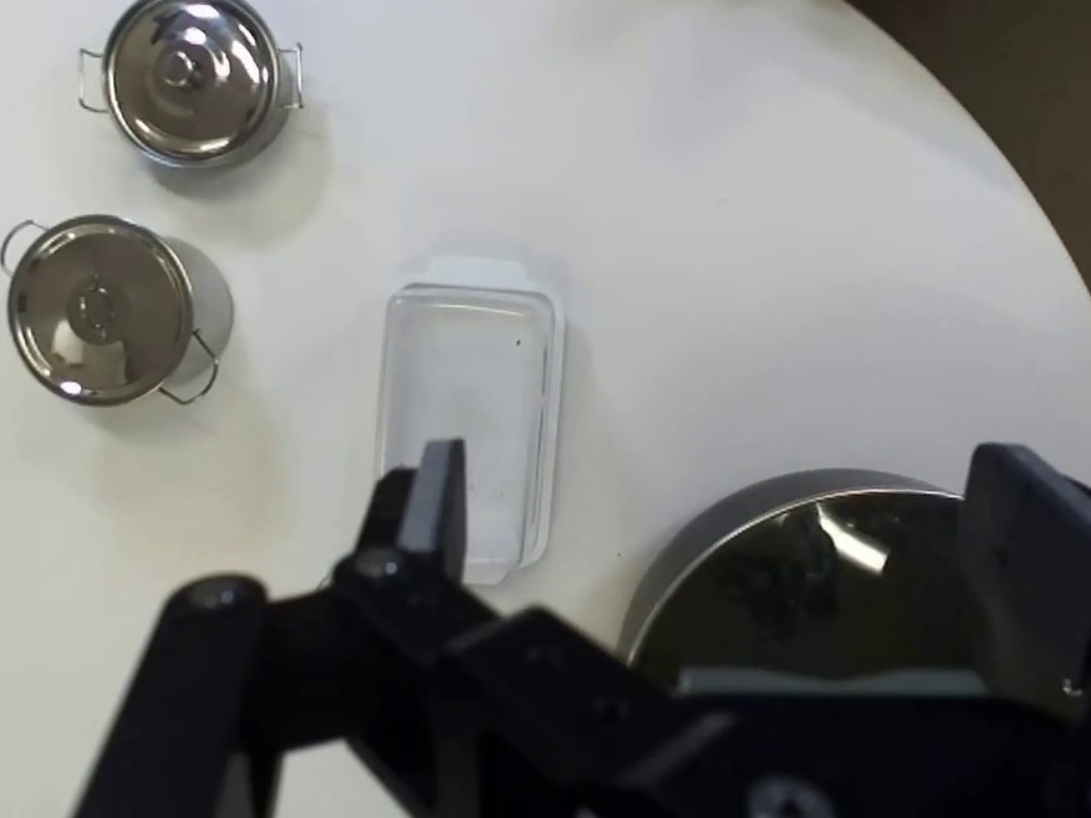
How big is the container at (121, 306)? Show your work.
Actual span ≈ 9.6 cm
Opposite edges: (114, 216), (117, 402)
Apparent span = sqrt((117 - 114)^2 + (402 - 216)^2) = 186 px
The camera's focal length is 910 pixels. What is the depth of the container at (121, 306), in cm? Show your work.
Distance = focal length * actual span / apparent span = 910 * 9.6 / 186 = 47.0 cm
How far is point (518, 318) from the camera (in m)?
0.518
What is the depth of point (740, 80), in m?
0.507
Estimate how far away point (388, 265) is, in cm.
52.5
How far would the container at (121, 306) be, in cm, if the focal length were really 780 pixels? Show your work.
Distance = focal length * actual span / apparent span = 780 * 9.6 / 186 = 40.3 cm
